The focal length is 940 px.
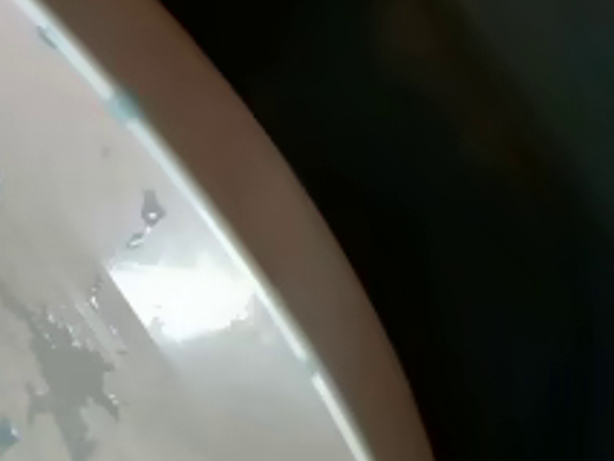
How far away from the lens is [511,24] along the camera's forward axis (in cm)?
7.2

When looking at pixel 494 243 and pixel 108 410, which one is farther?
pixel 108 410

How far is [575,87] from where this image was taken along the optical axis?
0.236ft

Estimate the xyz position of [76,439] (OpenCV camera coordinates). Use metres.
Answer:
(-0.026, 0.024, 0.113)

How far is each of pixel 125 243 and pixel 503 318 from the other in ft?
0.121

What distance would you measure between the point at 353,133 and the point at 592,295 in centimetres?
2.6

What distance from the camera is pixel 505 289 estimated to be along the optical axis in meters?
0.084

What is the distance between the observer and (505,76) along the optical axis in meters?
0.074

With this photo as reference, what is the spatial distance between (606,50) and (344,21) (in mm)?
22

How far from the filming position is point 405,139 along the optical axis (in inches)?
3.20

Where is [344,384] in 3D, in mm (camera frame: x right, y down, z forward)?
(3, 12, 75)

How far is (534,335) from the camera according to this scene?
85 mm

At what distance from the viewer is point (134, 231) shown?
92 mm

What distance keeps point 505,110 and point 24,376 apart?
0.066 meters

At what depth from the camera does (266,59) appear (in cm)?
8.2

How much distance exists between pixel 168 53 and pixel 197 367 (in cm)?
3.5

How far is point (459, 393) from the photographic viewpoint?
3.60 inches

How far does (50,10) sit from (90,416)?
54 mm

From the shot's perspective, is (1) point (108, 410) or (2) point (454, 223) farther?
(1) point (108, 410)

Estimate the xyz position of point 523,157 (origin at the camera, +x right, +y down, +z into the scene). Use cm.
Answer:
(1.8, -0.6, 7.7)
